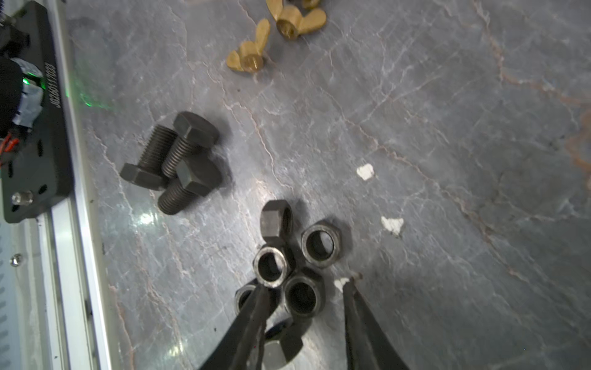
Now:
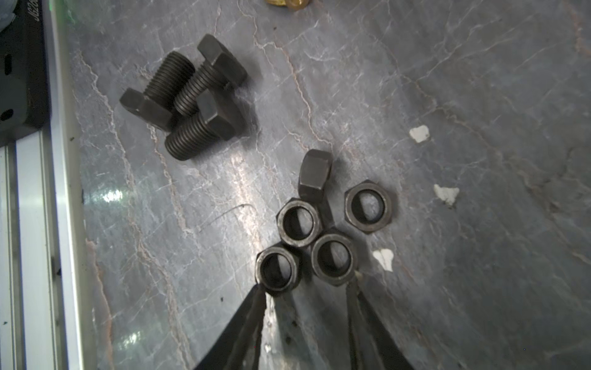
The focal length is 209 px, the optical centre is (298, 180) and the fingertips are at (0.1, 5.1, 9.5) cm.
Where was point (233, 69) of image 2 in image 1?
[203, 137]
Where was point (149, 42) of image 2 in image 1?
[142, 113]
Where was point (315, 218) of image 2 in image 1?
[283, 261]
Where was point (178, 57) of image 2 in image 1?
[161, 129]
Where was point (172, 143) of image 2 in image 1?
[162, 203]
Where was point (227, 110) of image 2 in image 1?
[200, 174]
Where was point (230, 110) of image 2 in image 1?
[203, 173]
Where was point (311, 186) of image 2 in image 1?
[270, 235]
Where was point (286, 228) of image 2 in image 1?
[262, 271]
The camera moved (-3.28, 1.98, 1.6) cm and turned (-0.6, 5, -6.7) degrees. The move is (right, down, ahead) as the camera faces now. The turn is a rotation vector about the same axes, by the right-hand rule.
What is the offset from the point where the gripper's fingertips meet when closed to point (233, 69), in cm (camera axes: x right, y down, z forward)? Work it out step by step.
Match in image 1: (203, 137)
Lens distortion: small
Corrected for the turn = (203, 137) rotated by (0.6, -5, 6.7) degrees = (186, 120)
Disparity in y = 120 - 69 = 51 px
Pixels from centre = 120 - 180 = -60 px
Depth = (focal length × move down - pixels from centre × move ahead) / disparity = (209 × 1.98 - (-60) × 1.6) / 51 = (413.82 - (-96)) / 51 = 509.82 / 51 = 10.0 cm
Right of the camera ≈ -3.2 cm
Down from the camera ≈ -5.0 cm
From the fingertips = (right, down, depth) - fingertips = (-3.2, -5.0, 10.0) - (0.1, 5.1, 9.5) = (-3.3, -10.1, 0.5) cm
Between the fingers? no
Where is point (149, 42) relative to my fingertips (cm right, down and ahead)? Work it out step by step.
Match in image 1: (142, 113)
Lens distortion: small, but non-square pixels can throw off triangulation
Depth by eye ≈ 14.1 cm
Right of the camera ≈ -10.2 cm
Down from the camera ≈ -8.7 cm
From the fingertips = (right, down, depth) - fingertips = (-10.2, -8.7, 14.1) - (0.1, 5.1, 9.5) = (-10.3, -13.8, 4.6) cm
Between the fingers? no
